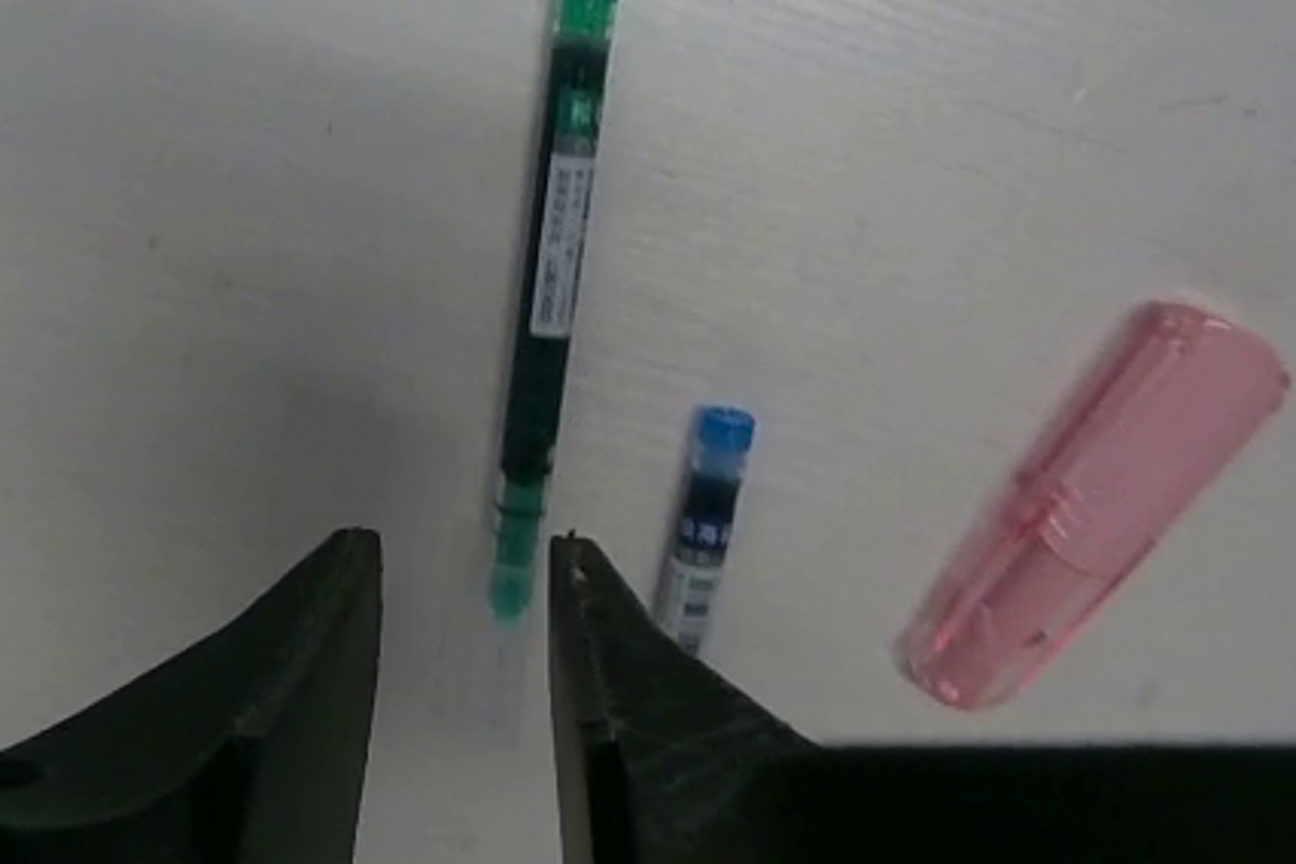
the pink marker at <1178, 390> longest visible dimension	86 mm
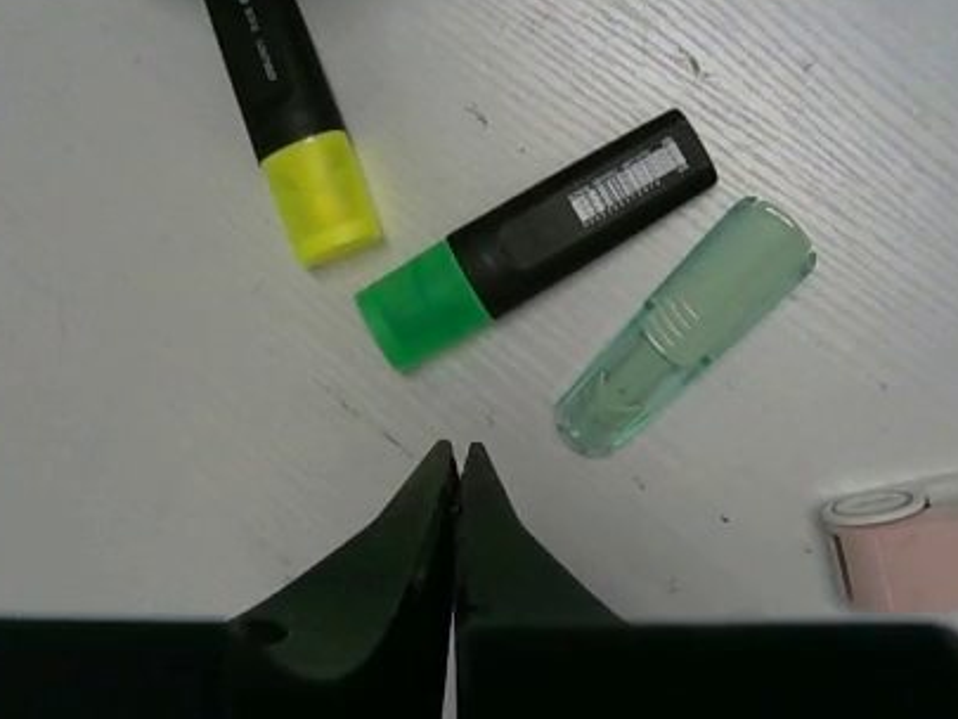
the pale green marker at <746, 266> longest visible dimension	86 mm
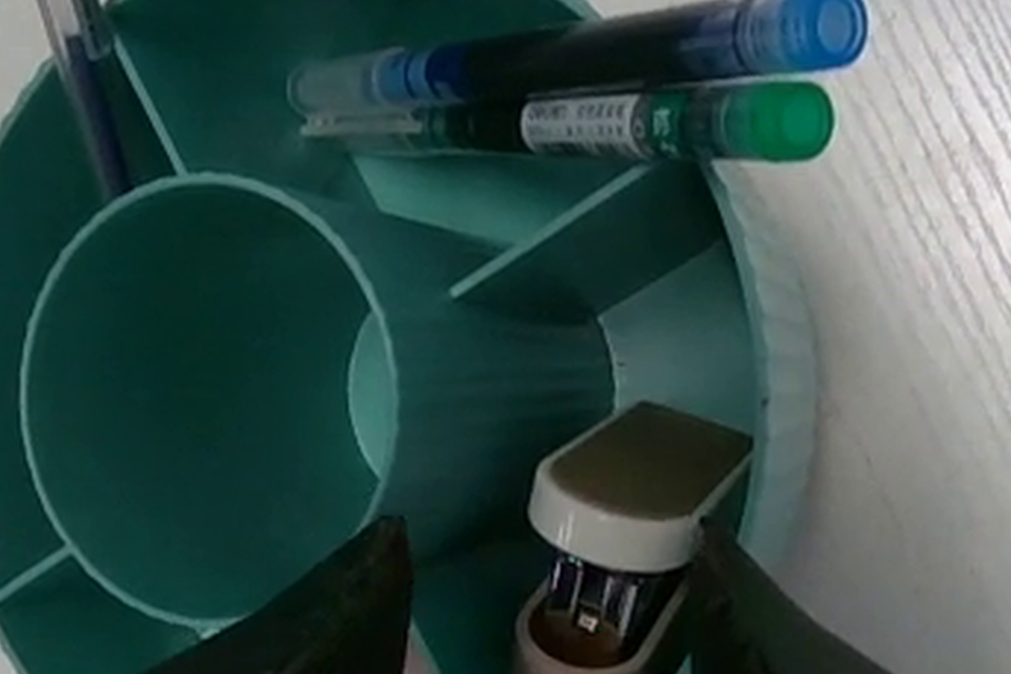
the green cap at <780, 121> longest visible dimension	14 mm
